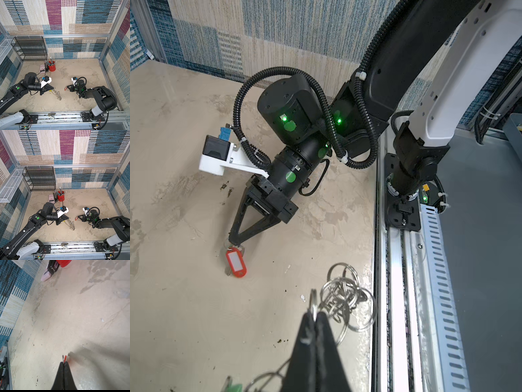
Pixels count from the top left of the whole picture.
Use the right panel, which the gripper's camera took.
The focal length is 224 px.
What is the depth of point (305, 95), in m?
0.28
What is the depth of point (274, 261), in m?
0.38
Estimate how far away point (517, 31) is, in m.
0.26
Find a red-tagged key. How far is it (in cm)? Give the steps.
Location: (235, 262)
Edge pixels: (231, 247), (242, 277)
Span in pixels = sqrt((242 - 231)**2 + (277 - 247)**2) = 32 px
Actual span ~ 4.8 cm
Distance = focal length * actual span / span in pixels = 224 * 4.8 / 32 = 33.6 cm
